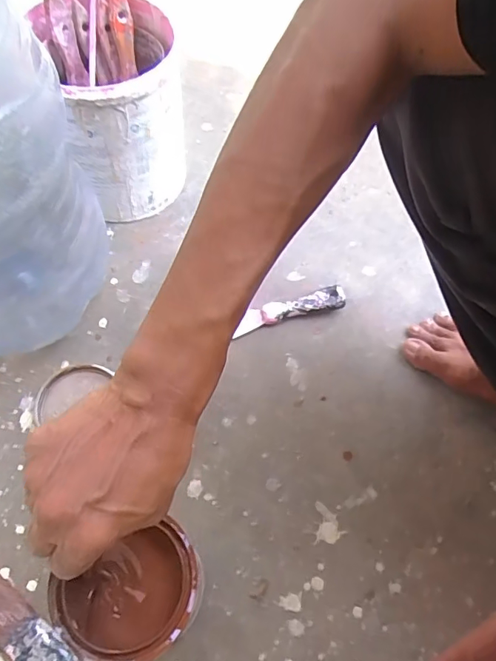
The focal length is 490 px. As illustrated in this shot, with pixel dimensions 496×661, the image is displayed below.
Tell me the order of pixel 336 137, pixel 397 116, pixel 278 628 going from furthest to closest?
pixel 278 628 > pixel 397 116 > pixel 336 137

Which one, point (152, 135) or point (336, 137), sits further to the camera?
point (152, 135)

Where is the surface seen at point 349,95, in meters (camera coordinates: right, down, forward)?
(0.051, -0.120, 0.249)

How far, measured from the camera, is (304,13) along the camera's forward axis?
0.26 metres

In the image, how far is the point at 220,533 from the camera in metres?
0.48

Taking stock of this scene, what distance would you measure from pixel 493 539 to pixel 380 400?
174mm

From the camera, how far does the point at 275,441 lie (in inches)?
20.56

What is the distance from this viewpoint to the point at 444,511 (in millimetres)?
496

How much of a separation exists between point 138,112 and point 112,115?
27 mm

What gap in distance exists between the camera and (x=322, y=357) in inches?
22.32

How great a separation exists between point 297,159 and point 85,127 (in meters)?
0.34

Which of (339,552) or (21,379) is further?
(21,379)

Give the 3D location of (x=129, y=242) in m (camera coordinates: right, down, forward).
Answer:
(-0.152, -0.113, 0.623)

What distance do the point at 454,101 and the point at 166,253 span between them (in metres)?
0.42

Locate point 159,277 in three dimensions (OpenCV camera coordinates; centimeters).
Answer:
(-10.9, -6.5, 60.2)

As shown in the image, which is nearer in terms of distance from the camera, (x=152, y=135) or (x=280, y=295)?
(x=152, y=135)

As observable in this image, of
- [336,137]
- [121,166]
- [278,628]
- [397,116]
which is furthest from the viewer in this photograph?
[121,166]

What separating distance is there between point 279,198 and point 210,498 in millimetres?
339

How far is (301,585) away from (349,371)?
0.23m

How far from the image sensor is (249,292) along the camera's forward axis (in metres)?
0.27

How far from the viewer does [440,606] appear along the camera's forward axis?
0.46 m

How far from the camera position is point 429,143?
0.29 m

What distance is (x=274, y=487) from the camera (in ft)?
1.65
